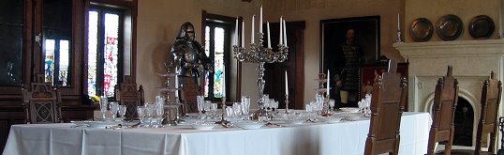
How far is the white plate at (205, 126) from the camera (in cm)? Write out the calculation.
Endpoints: (191, 126), (215, 126)
Physical span: about 12.8 cm
Span in pixels = 215 - 191 = 24 px
Focal length: about 650 px
Depth = focal length * physical span / span in pixels = 650 * 12.8 / 24 = 346.7 cm
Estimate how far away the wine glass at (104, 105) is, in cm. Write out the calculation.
Endpoints: (103, 95), (103, 118)
Physical span: about 14.0 cm
Span in pixels = 118 - 95 = 23 px
Depth = focal length * physical span / span in pixels = 650 * 14.0 / 23 = 395.7 cm
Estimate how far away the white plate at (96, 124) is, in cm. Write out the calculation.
Endpoints: (70, 122), (121, 123)
Physical span: about 29.1 cm
Span in pixels = sqrt((121 - 70)^2 + (123 - 122)^2) = 51 px
Depth = focal length * physical span / span in pixels = 650 * 29.1 / 51 = 370.9 cm
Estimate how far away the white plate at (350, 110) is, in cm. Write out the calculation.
Endpoints: (339, 109), (359, 109)
Physical span: about 18.8 cm
Span in pixels = 359 - 339 = 20 px
Depth = focal length * physical span / span in pixels = 650 * 18.8 / 20 = 611.0 cm
